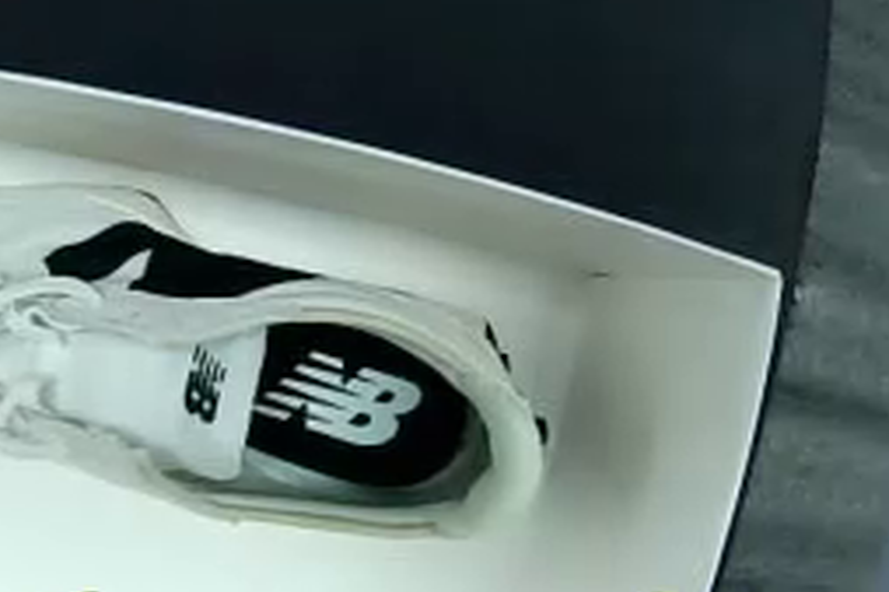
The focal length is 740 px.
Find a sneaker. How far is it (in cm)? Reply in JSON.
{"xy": [54, 313], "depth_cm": 22.5}
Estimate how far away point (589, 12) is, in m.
0.321
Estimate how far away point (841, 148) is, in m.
0.340
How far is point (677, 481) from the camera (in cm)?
21.9
